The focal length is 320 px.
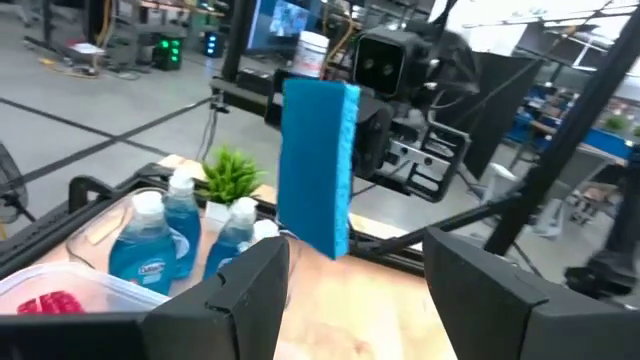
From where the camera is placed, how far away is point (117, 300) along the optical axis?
0.874ft

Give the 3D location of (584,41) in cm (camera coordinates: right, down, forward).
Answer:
(344.6, -186.9, 421.9)

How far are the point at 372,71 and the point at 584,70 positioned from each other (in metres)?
5.481

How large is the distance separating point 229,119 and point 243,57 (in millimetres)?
2563

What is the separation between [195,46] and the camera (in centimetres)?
501.7

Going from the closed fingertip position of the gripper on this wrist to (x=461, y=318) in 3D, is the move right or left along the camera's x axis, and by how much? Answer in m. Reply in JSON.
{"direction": "right", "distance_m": 0.025}

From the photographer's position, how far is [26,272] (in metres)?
0.255

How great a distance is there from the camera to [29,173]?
1815 millimetres

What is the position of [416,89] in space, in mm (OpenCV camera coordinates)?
(79, -79, 272)

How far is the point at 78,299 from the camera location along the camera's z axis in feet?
0.884

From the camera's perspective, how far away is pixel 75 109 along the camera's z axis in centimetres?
268.0

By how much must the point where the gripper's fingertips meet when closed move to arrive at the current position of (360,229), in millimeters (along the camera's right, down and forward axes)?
(79, 90, 656)

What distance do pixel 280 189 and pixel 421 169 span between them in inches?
4.44

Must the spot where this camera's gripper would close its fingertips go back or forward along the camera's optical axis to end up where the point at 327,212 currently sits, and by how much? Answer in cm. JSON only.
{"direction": "forward", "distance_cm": 7.9}

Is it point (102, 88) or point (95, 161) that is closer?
point (95, 161)

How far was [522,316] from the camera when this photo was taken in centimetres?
6.0

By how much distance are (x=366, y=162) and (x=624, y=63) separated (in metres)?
0.511

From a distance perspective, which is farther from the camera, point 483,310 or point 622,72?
point 622,72

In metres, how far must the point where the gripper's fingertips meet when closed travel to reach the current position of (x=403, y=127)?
0.170

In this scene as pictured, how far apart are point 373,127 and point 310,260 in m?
0.417

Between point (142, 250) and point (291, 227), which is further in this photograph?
point (142, 250)

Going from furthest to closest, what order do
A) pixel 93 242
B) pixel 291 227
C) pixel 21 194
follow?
pixel 21 194, pixel 93 242, pixel 291 227

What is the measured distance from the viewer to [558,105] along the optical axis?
4.353 meters

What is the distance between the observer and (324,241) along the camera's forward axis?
19.7cm

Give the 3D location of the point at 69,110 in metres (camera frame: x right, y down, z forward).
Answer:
(-2.075, -0.598, 2.626)

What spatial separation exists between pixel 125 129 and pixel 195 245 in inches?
104.35

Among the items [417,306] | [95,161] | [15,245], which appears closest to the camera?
[15,245]
